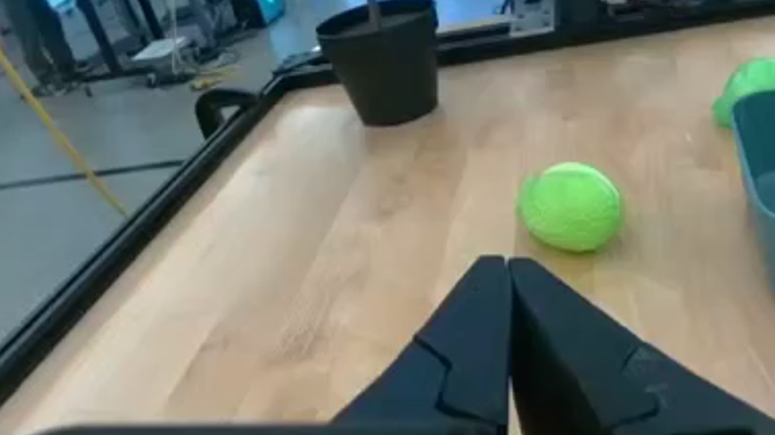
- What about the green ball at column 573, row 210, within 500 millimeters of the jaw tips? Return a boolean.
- true
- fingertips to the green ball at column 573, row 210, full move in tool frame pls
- 60 millimeters right, 97 millimeters down and 266 millimeters forward
